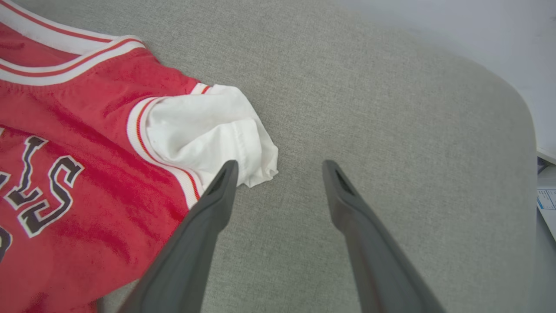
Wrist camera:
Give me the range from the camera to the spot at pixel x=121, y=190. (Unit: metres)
0.164 meters.
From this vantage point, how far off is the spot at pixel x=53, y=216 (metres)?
0.150 meters.
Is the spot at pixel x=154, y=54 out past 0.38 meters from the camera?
No.
